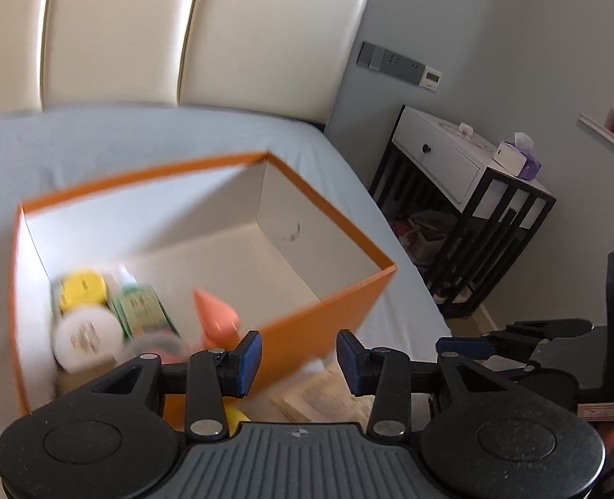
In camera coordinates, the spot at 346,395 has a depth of 0.24m.
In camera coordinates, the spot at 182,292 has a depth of 0.31m.
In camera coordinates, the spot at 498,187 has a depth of 0.66m.
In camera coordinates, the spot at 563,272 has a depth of 0.72m.
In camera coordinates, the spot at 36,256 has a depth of 0.22m.
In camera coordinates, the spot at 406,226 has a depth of 1.13m.
